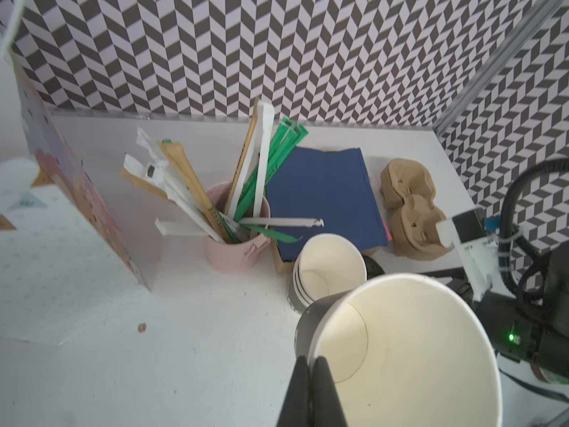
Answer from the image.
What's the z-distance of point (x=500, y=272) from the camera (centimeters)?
Approximately 24.0 centimeters
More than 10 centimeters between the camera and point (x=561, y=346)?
Yes
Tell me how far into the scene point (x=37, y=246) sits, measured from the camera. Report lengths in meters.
Approximately 0.183 meters
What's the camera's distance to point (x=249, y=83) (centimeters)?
Approximately 52.1 centimeters
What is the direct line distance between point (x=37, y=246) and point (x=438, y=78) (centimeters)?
Approximately 81.3 centimeters
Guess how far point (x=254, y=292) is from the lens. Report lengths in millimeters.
Approximately 393 millimeters
